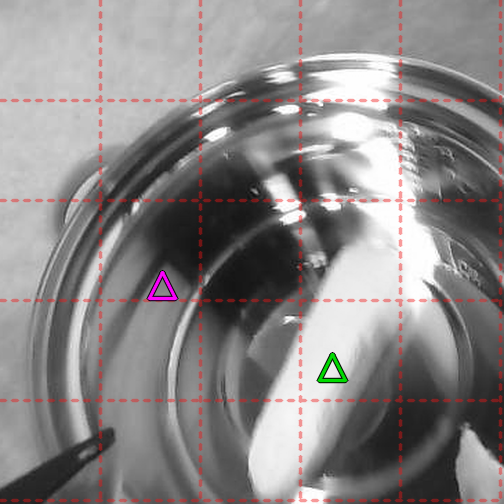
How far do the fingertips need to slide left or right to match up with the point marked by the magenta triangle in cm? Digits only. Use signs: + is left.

6.7

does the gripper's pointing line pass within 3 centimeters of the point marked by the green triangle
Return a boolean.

false

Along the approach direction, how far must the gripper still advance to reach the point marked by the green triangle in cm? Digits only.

13.8

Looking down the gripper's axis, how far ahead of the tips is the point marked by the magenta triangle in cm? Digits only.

19.9

